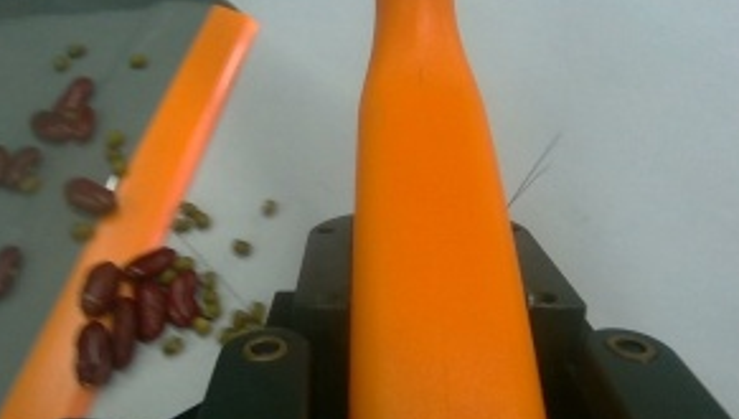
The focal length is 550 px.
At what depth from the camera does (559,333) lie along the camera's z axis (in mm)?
79

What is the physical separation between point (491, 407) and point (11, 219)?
15.6cm

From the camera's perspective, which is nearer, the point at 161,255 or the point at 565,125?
the point at 161,255

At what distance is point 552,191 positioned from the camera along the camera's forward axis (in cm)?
16.8

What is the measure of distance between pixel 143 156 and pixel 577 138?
13.9 cm

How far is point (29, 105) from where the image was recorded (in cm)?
18.7

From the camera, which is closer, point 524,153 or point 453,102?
point 453,102

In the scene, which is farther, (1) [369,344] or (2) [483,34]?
(2) [483,34]

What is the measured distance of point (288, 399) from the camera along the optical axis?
2.44 inches

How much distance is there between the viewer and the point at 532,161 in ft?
0.573

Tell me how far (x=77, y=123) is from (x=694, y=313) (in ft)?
0.641

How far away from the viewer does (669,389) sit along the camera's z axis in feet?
0.207

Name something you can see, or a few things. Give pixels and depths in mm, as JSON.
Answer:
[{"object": "stiff orange brush handle", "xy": [438, 245], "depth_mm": 81}]

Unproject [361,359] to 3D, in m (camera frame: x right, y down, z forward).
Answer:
(-0.001, 0.020, 0.072)

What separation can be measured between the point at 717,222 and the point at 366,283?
0.133m

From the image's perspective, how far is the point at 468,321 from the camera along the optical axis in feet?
0.239

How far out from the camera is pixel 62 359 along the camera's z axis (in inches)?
5.45

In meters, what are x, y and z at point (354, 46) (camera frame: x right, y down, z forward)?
(-0.006, -0.059, 0.202)
